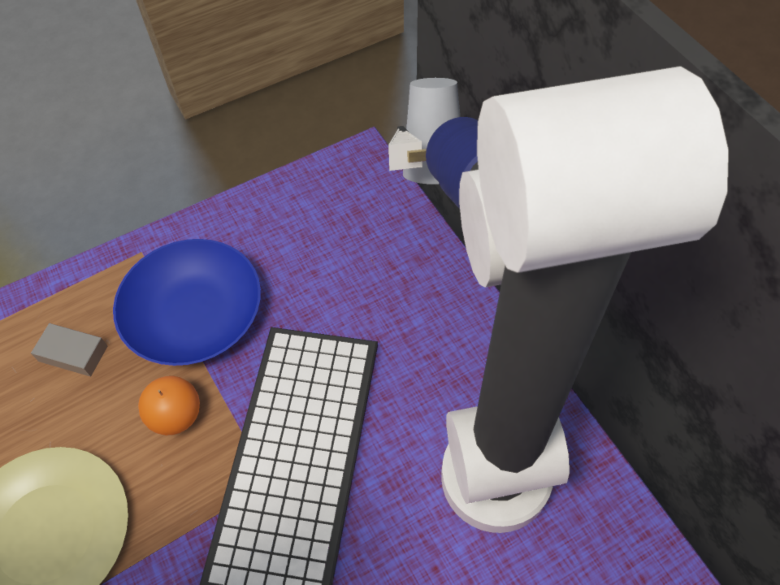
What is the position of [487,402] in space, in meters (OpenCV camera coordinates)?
(0.078, 0.087, 0.592)

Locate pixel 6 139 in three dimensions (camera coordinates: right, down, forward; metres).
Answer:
(-1.131, -0.451, 2.201)

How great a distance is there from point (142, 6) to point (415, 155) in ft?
4.963

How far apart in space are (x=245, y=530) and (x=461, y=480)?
231 mm

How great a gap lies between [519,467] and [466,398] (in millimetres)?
191

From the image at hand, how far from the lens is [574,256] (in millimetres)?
365

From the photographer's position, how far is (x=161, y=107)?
2.255 m

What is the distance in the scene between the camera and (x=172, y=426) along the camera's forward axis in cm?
80.0

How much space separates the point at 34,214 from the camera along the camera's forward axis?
205.4 cm

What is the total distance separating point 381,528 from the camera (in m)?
0.780

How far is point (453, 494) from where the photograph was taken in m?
0.763

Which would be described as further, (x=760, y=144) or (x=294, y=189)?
(x=294, y=189)

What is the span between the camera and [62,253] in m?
1.986

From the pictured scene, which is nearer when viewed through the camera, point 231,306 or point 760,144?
point 760,144

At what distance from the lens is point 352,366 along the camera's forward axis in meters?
0.859

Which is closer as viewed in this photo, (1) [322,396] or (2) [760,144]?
(2) [760,144]

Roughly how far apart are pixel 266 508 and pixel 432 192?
0.607 meters

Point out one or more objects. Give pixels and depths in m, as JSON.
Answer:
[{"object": "bowl", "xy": [186, 301], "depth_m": 0.922}, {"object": "box", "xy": [69, 349], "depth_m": 0.868}]
